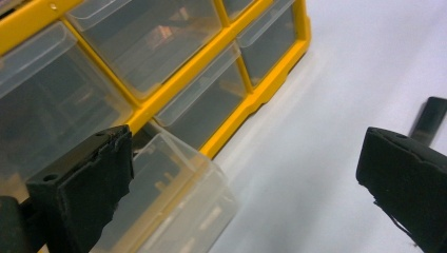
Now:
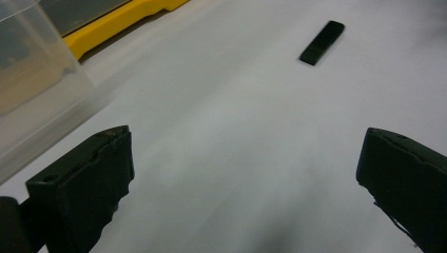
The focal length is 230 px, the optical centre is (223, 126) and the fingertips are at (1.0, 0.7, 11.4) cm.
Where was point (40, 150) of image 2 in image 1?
[204, 251]
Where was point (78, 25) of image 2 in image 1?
[206, 139]
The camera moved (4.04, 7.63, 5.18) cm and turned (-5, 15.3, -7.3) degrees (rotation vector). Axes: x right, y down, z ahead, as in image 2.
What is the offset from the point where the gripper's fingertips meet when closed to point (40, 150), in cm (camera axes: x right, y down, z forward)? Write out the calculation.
Match in image 1: (204, 251)
Lens distortion: small
With the camera's turn undone = (204, 251) rotated by (5, -15.3, 7.3) degrees = (126, 226)
Parallax in x = 126 − 40 = 86 px
Pixels from centre = 126 − 223 = -97 px
Depth = (focal length × move right − pixels from centre × move ahead) ÷ parallax = (230 × 4.04 − (-97) × 5.18) ÷ 86 = (929.2 − (-502.46)) ÷ 86 = 1431.66 ÷ 86 = 16.6 cm
Right of the camera ≈ -13.4 cm
Down from the camera ≈ 1.7 cm
From the fingertips = (right, down, depth) − fingertips = (-13.4, 1.7, 16.6) − (1.0, 0.7, 11.4) = (-14.4, 1.0, 5.2) cm
If I closed now, would that point be between the fingertips? no
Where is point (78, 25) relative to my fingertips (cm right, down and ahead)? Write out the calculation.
Match in image 1: (206, 139)
Lens distortion: small
With the camera's turn undone = (206, 139) rotated by (5, -15.3, 7.3) degrees = (141, 113)
Parallax in y = 113 − 25 = 88 px
Pixels from centre = 113 − 126 = -13 px
Depth = (focal length × move down − pixels from centre × move ahead) ÷ parallax = (230 × 7.63 − (-13) × 5.18) ÷ 88 = (1754.9 − (-67.34)) ÷ 88 = 1822.24 ÷ 88 = 20.7 cm
Right of the camera ≈ -13.2 cm
Down from the camera ≈ -9.2 cm
From the fingertips = (right, down, depth) − fingertips = (-13.2, -9.2, 20.7) − (1.0, 0.7, 11.4) = (-14.2, -9.9, 9.3) cm
If I closed now, would that point be between the fingertips? no
